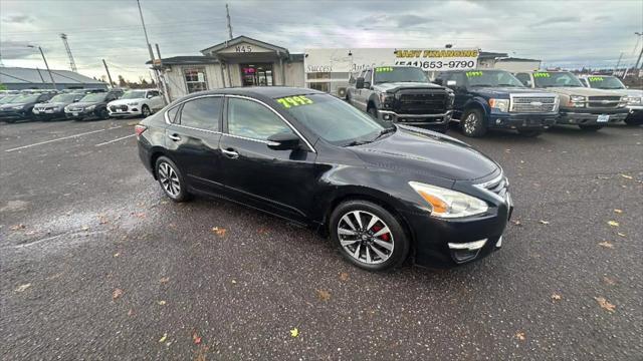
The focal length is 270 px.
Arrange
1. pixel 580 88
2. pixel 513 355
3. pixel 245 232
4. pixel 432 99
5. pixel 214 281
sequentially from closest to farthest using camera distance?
pixel 513 355 → pixel 214 281 → pixel 245 232 → pixel 432 99 → pixel 580 88

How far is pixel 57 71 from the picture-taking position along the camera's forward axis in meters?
59.1

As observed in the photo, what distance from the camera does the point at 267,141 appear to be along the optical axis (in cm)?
279

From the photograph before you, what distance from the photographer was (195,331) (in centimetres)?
199

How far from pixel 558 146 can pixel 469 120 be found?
6.98 feet

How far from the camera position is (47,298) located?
2.36m

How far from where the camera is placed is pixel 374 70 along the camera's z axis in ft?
27.4

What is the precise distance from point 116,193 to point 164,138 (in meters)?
1.80

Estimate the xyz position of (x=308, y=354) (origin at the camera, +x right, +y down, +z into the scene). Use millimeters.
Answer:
(-84, 1161, 1811)

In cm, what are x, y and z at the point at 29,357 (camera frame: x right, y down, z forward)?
(-198, 120, 184)

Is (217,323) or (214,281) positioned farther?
(214,281)

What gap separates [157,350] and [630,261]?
165 inches

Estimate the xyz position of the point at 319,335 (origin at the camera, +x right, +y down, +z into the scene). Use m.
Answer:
(-0.01, 1.11, 1.94)

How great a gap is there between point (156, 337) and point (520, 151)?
7.62 m

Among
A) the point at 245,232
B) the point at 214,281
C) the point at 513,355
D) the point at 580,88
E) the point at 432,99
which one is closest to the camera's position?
the point at 513,355

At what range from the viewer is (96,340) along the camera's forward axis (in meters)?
1.95

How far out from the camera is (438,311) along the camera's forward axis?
6.97 feet

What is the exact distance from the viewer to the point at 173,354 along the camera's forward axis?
183cm

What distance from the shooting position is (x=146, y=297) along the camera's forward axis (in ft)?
7.63

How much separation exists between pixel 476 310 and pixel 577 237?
190cm

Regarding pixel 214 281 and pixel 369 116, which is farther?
pixel 369 116

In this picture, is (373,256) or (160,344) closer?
(160,344)

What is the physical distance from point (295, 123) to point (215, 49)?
18897 mm
